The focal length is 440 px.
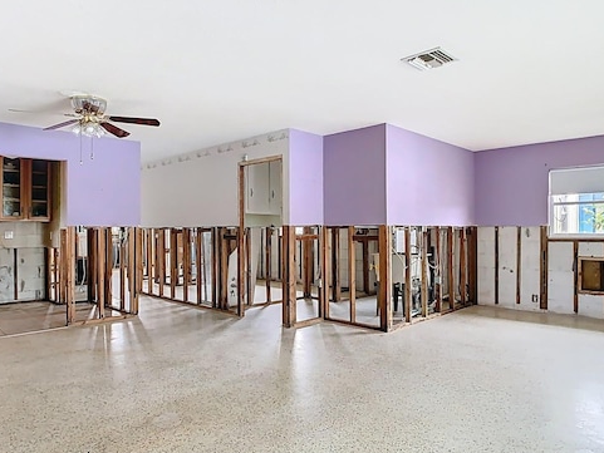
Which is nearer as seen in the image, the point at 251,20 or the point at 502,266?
the point at 251,20

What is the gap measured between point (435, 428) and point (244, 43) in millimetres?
2834

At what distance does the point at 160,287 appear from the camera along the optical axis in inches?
323

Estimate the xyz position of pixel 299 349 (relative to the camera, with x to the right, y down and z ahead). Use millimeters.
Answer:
(-26, 1290, 4599)

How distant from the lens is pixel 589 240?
6171 mm

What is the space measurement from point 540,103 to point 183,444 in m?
4.51

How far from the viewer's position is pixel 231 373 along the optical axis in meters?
3.84

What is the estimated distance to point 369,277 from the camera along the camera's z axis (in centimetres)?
866

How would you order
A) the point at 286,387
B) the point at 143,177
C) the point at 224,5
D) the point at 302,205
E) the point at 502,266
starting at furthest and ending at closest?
the point at 143,177, the point at 502,266, the point at 302,205, the point at 286,387, the point at 224,5

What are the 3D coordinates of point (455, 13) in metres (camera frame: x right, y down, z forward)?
(0.91, -1.26, 2.65)

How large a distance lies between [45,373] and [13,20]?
9.20ft

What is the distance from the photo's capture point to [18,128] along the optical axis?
533 centimetres

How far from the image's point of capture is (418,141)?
5.98 m

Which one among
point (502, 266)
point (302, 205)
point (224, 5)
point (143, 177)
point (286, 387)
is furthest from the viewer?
point (143, 177)

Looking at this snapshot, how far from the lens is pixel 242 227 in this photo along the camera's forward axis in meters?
6.30

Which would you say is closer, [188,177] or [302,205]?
[302,205]

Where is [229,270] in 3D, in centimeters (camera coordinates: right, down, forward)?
(-113, 68, 684)

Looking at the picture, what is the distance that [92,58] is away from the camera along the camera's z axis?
3336mm

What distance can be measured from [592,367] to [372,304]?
3786 millimetres

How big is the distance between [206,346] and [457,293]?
4.48 m

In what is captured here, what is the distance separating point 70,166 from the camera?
5744mm

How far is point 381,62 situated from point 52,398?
354 centimetres

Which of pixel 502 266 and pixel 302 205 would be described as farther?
pixel 502 266
